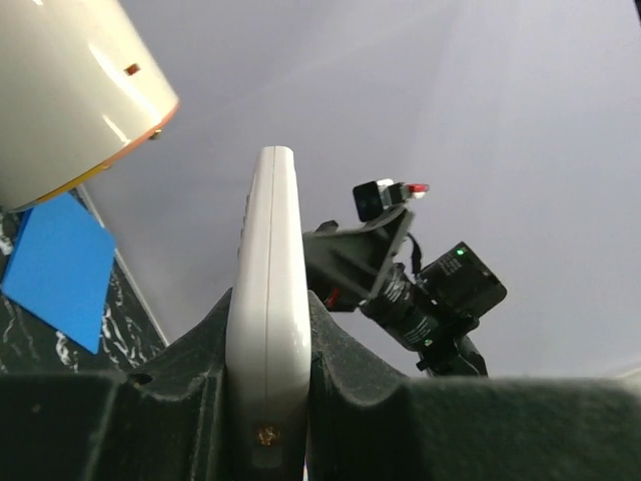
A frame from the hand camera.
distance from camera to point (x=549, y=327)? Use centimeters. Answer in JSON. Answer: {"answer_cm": 87.0}
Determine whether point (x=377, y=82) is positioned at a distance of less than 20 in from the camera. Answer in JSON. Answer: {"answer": false}
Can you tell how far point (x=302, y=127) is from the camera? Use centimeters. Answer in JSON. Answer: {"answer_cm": 76.2}
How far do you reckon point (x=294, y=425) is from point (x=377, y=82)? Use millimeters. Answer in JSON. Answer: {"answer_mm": 738}
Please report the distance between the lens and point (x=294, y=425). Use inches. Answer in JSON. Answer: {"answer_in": 3.2}
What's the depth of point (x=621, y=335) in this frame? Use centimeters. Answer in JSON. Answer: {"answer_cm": 87.9}
